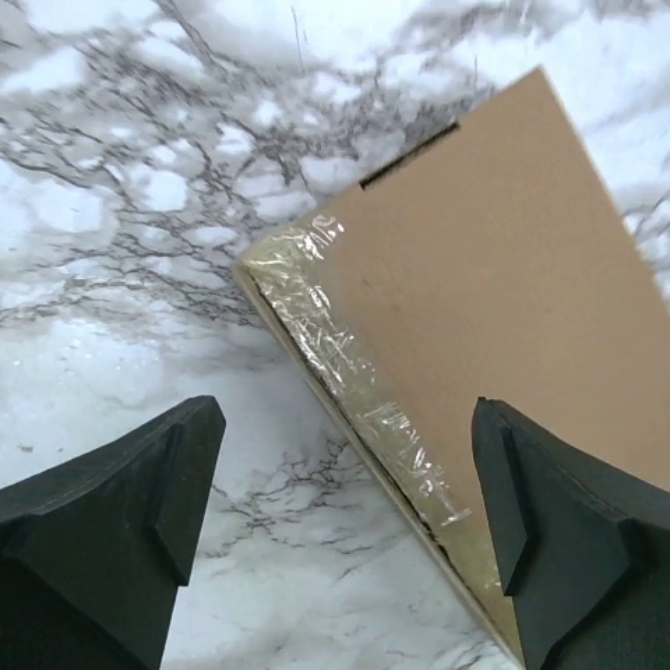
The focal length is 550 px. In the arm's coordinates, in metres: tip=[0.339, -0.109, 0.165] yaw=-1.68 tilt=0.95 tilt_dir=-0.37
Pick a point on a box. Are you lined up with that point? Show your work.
Box: pixel (475, 271)
Going straight down, the gripper lands at: (260, 384)
Offset right in the picture ≈ 0.092 m
Offset up in the picture ≈ 0.056 m
Picture right, in the arm's axes = (cos(yaw), sin(yaw)) = (cos(-1.68), sin(-1.68)) = (-0.109, -0.994)
Picture up, in the arm's axes = (-sin(yaw), cos(yaw)) = (0.994, -0.109)
Move = offset right × picture right + offset up × picture up = 0.092 × (-0.109, -0.994) + 0.056 × (0.994, -0.109) = (0.046, -0.098) m
Target = tip + move = (0.339, -0.109) + (0.046, -0.098) = (0.385, -0.207) m
Distance to move = √(0.046² + (-0.098)²) = 0.108 m
Lined up (within 0.02 m)? 0.108 ≥ 0.02, so no
